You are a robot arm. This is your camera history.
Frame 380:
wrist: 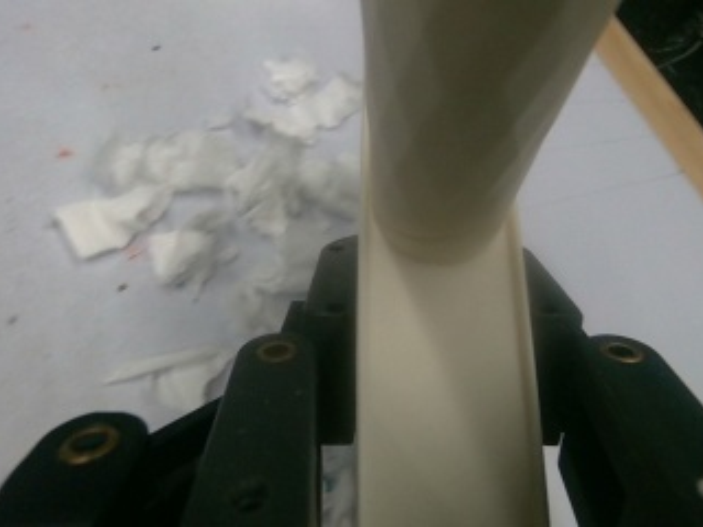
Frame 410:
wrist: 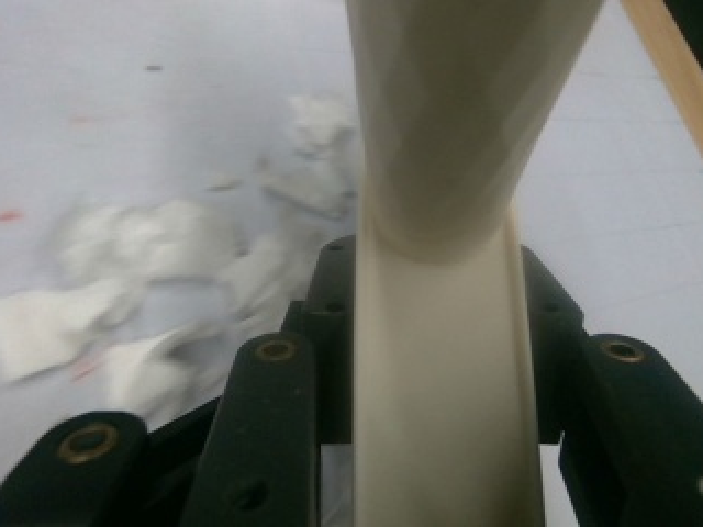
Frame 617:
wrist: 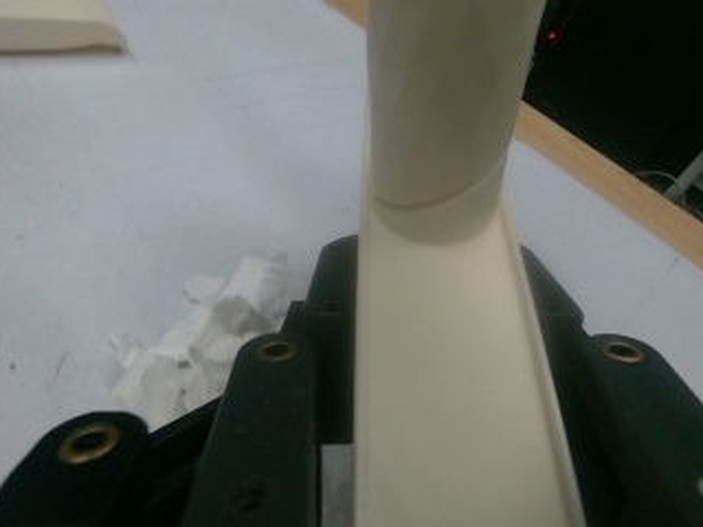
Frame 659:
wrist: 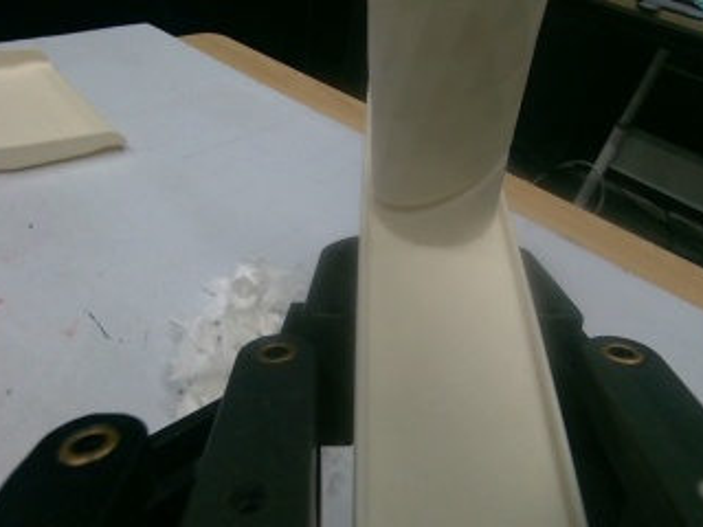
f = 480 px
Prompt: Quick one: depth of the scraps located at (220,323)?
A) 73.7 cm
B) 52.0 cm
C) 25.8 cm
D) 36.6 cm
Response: C) 25.8 cm

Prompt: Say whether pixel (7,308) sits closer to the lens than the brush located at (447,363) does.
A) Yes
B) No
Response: B) No

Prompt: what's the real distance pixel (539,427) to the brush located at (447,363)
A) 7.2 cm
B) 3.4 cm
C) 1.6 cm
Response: C) 1.6 cm

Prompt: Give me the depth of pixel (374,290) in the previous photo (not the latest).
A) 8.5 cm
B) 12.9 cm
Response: A) 8.5 cm

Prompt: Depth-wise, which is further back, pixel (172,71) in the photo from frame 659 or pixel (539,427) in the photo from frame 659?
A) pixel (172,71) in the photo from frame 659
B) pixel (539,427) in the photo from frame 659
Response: A) pixel (172,71) in the photo from frame 659

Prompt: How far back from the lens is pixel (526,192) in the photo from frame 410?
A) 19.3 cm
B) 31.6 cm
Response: A) 19.3 cm

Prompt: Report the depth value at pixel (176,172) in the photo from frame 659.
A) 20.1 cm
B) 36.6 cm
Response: B) 36.6 cm

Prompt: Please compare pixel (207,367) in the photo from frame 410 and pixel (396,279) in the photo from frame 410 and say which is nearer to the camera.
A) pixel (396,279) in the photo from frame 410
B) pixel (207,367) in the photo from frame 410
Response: A) pixel (396,279) in the photo from frame 410

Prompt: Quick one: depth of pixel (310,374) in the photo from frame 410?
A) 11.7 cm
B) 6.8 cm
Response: B) 6.8 cm

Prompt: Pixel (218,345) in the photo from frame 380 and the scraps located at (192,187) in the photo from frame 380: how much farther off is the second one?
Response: 2.3 cm

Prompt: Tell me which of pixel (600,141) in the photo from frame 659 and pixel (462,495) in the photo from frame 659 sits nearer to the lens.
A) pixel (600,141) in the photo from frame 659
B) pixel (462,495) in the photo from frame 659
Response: B) pixel (462,495) in the photo from frame 659

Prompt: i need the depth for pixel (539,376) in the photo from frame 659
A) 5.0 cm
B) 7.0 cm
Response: B) 7.0 cm

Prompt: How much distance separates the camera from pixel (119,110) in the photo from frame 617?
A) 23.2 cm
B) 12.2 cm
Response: A) 23.2 cm

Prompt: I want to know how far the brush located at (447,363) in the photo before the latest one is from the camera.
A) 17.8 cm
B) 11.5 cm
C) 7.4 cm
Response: C) 7.4 cm

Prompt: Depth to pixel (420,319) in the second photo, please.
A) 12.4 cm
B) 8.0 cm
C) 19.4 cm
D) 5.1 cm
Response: B) 8.0 cm

